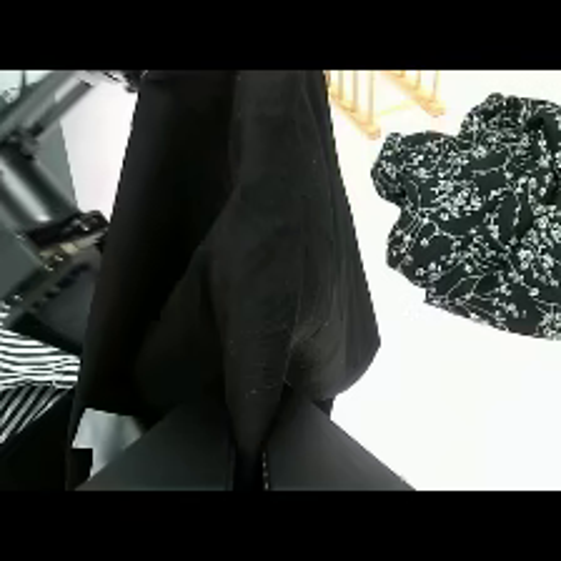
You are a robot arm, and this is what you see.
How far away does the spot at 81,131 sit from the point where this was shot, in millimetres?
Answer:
875 mm
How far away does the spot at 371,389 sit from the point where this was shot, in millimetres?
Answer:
539 mm
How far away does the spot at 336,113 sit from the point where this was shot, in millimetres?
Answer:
832 mm
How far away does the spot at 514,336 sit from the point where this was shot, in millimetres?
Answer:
562 mm
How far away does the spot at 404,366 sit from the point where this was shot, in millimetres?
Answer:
552 mm
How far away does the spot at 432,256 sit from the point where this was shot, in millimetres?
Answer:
592 mm
